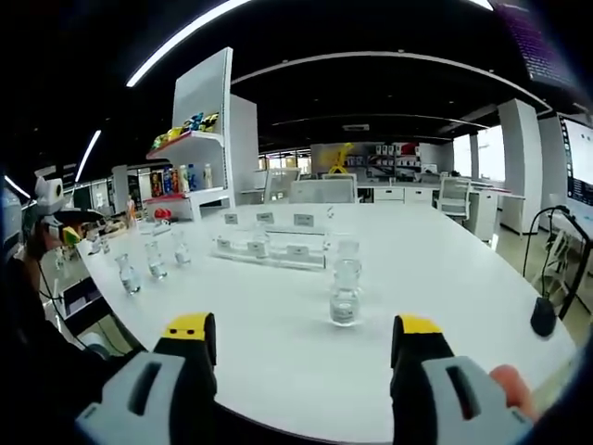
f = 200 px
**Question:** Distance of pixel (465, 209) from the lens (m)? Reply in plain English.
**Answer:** 1.955 m.

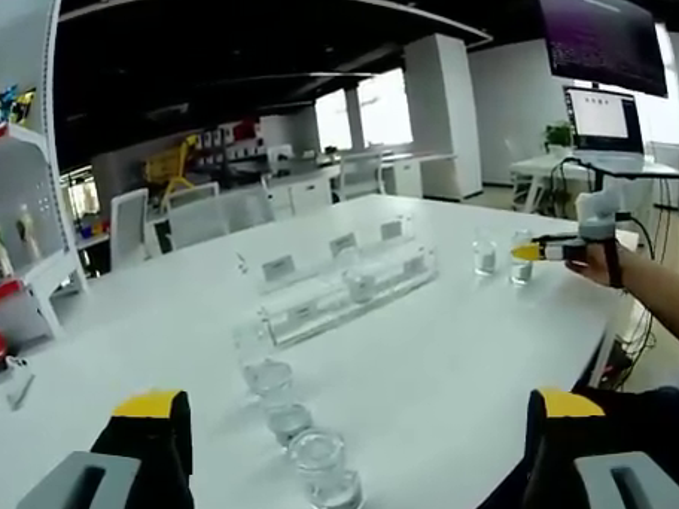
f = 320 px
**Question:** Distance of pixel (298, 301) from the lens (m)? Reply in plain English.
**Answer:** 0.474 m.

